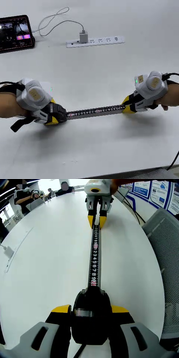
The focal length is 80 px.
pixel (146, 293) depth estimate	15.3cm
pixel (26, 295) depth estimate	16.3cm
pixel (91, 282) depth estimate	17.0cm
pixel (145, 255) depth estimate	20.1cm
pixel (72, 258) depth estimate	20.8cm
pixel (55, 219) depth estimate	34.1cm
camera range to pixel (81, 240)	23.7cm
